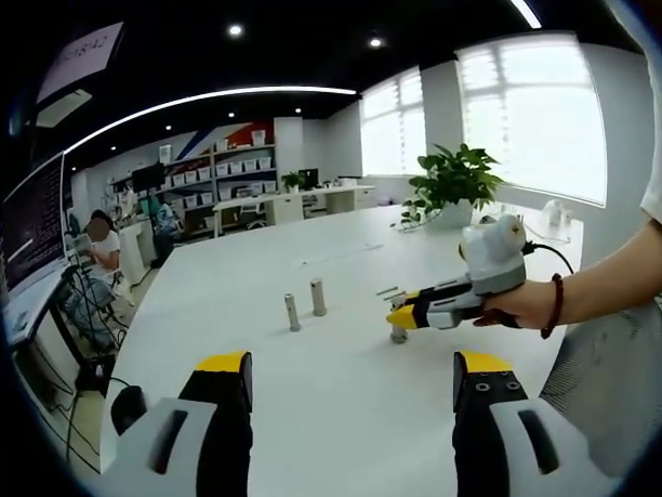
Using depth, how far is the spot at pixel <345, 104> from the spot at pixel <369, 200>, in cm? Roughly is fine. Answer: 278 cm
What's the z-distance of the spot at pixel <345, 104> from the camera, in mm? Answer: 4549 mm
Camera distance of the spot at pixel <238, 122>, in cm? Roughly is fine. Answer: 475 cm
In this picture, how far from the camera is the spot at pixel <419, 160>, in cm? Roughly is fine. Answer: 92 cm
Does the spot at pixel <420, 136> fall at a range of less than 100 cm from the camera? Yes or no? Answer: no
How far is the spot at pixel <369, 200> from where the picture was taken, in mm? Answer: 3582 mm
